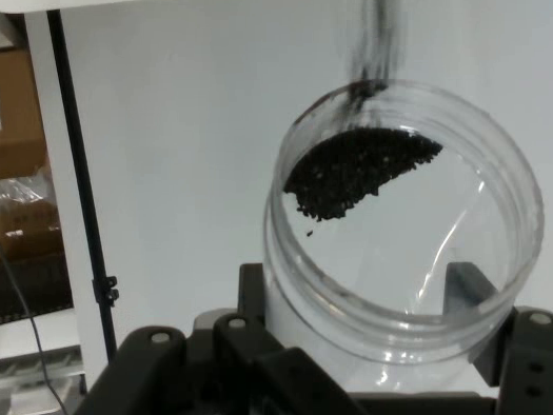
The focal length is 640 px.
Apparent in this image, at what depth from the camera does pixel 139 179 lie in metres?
1.10

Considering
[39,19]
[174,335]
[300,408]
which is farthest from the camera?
[39,19]

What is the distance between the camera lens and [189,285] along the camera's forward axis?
3.721 feet

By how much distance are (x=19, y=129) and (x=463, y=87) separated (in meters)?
0.82

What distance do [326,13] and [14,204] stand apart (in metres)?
0.89

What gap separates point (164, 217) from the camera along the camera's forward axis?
1.11m

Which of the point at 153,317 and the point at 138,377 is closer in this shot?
the point at 138,377

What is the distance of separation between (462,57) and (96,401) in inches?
41.48

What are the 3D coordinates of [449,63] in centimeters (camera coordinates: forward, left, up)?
(107.1, -28.6, 23.9)

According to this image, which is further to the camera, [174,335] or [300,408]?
[174,335]

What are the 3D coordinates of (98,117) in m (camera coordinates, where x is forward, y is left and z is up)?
(1.086, 0.304, 0.154)

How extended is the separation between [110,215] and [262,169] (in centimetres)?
28.1

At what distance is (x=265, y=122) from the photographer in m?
1.09

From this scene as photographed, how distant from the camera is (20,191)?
139.4 cm

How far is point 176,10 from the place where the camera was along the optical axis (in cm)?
105.8

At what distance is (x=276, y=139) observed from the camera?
43.10 inches

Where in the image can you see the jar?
(405, 257)

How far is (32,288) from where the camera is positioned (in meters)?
1.73
